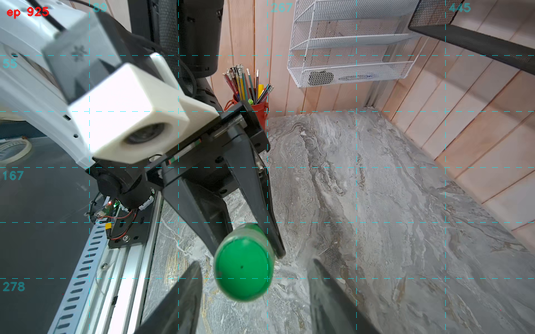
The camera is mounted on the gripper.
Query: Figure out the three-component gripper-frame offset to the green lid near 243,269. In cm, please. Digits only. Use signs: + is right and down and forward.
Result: -0.7, -0.1, 0.0
